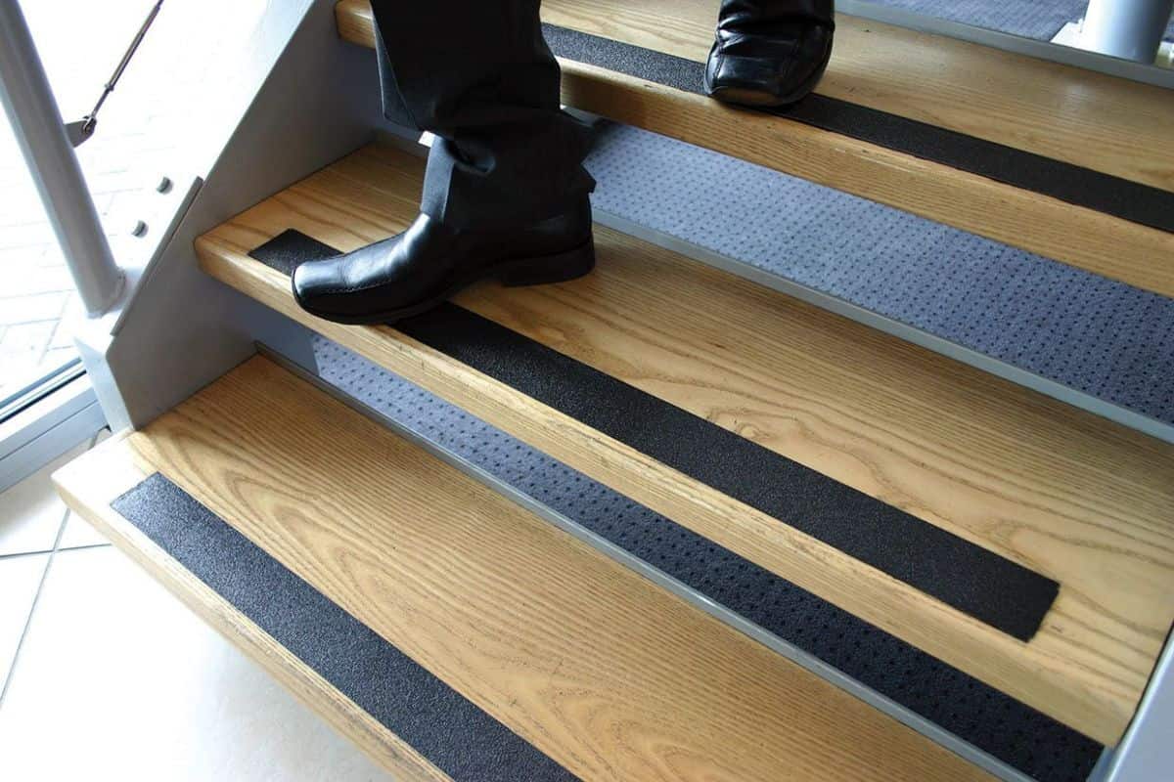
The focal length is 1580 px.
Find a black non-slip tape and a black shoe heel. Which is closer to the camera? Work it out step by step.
Black non-slip tape: pixel (726, 464), depth ≈ 129.2 cm
Black shoe heel: pixel (551, 268), depth ≈ 146.1 cm
Comparison: 129.2 < 146.1
Closer: black non-slip tape
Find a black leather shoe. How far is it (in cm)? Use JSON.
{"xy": [440, 266], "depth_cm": 142.6}
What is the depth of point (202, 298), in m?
1.610
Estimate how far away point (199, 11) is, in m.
1.840
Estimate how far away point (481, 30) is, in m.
1.319
